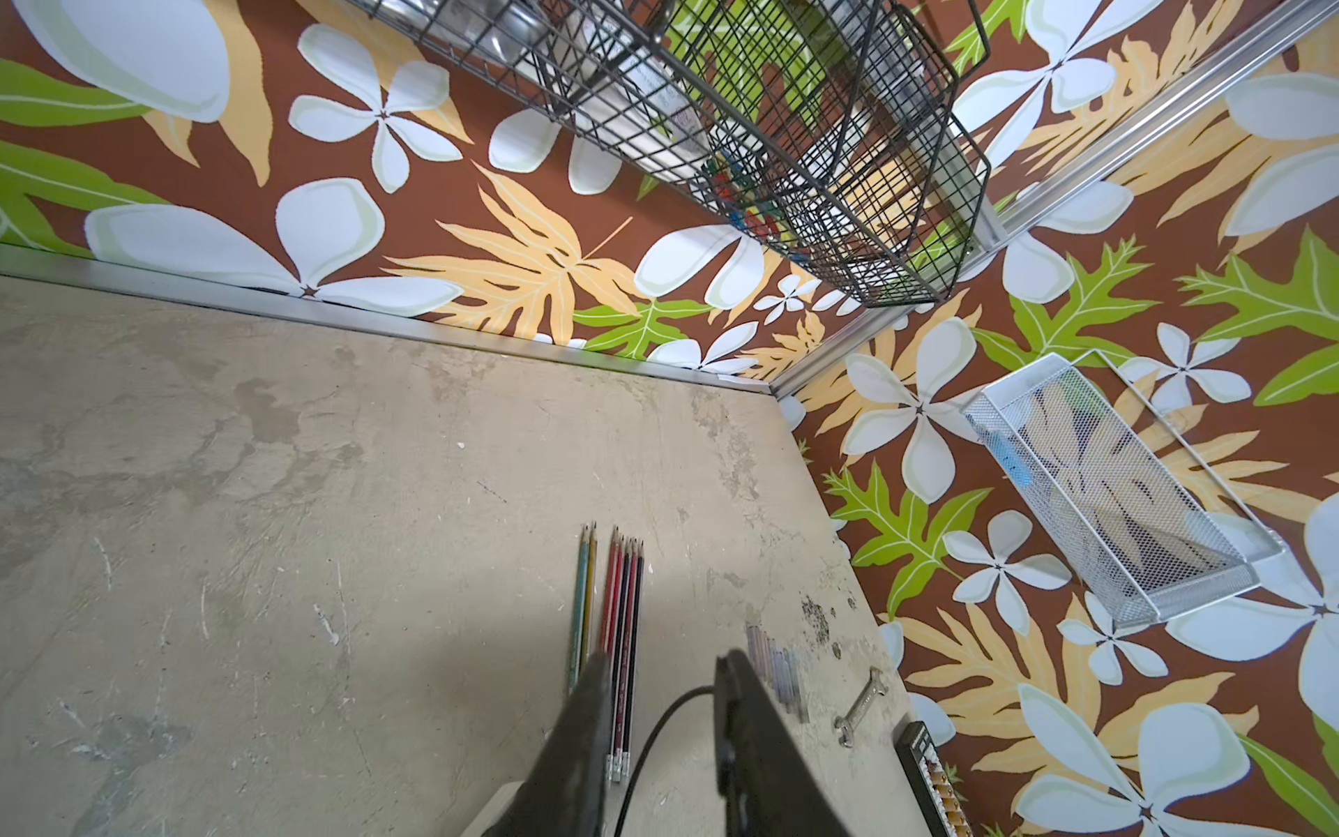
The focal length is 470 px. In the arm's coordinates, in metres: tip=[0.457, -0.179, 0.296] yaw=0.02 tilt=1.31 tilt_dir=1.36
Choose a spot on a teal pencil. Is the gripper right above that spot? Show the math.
Teal pencil: pixel (583, 556)
Going straight down, the gripper lands at: (333, 812)
Error right in the image ≈ 0.126 m
Error up in the image ≈ 0.176 m
Image right, in the arm's axes = (cos(yaw), sin(yaw)) = (cos(0.02), sin(0.02)) = (1.000, 0.020)
Image up, in the arm's axes = (-sin(yaw), cos(yaw)) = (-0.020, 1.000)
Move = error right × image right + error up × image up = 0.126 × (1.000, 0.020) + 0.176 × (-0.020, 1.000) = (0.122, 0.179) m
New position = tip + move = (0.457, -0.179) + (0.122, 0.179) = (0.579, 0.000) m
Distance to move = √(0.122² + 0.179²) = 0.217 m
Lined up (within 0.02 m)? 0.217 ≥ 0.02, so no
